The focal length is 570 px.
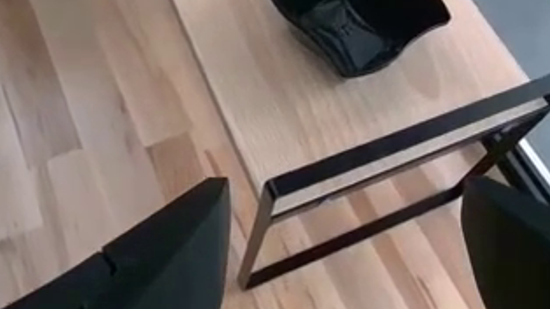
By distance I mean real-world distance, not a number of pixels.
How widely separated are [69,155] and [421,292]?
11.76 inches

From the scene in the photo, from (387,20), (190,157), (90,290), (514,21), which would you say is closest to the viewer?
(90,290)

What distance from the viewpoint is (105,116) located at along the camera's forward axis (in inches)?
19.00

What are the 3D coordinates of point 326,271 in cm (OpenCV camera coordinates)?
(4.1, 8.9, 44.8)

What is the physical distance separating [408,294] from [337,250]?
0.064 meters

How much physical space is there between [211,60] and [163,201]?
158mm

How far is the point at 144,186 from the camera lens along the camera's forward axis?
0.460 metres

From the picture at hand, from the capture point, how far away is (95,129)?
0.476 metres

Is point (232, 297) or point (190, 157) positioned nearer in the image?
point (232, 297)

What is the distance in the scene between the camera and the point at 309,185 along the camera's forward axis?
28.7cm

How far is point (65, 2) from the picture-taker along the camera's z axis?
0.527 m

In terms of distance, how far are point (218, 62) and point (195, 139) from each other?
0.503 ft

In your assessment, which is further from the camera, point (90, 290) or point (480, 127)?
point (480, 127)

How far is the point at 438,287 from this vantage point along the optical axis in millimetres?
451

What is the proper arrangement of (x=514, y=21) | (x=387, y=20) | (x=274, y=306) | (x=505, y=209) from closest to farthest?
(x=505, y=209) < (x=387, y=20) < (x=274, y=306) < (x=514, y=21)

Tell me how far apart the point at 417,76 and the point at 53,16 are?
13.63 inches

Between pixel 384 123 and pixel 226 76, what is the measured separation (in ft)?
0.320

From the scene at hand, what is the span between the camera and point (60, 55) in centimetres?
50.3

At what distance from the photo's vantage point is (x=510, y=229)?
0.282 feet

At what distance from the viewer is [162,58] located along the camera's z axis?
514 millimetres

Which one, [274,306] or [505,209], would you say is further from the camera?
[274,306]

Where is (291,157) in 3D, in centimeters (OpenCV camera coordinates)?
(1.0, 0.1, 31.8)

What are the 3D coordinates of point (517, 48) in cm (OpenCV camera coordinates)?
(73.8, -32.2, 166.9)
